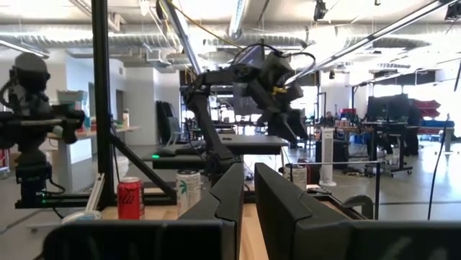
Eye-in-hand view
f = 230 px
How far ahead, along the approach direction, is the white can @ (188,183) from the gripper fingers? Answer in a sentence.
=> Ignoring sideways offset, the white can @ (188,183) is ahead of the fingertips along the approach axis by 36.2 centimetres.
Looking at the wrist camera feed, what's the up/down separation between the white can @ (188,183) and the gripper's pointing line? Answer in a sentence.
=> The up/down move of the end effector in its own frame that lines it up with the white can @ (188,183) is 24.2 centimetres down.
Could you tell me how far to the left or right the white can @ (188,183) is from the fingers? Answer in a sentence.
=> The sideways correction needed to align the end effector with the white can @ (188,183) is 10.3 centimetres to the left.
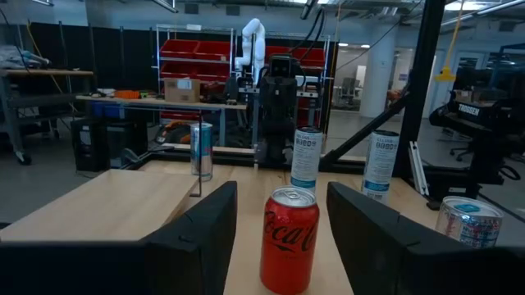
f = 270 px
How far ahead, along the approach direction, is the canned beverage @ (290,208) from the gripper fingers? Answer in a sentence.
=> Ignoring sideways offset, the canned beverage @ (290,208) is ahead of the fingertips along the approach axis by 14.3 centimetres.
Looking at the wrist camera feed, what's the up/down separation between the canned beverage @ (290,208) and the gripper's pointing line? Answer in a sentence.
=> The up/down move of the end effector in its own frame that lines it up with the canned beverage @ (290,208) is 9.6 centimetres down.
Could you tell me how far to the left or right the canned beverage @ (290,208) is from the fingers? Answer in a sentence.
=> The sideways correction needed to align the end effector with the canned beverage @ (290,208) is 1.7 centimetres to the right.
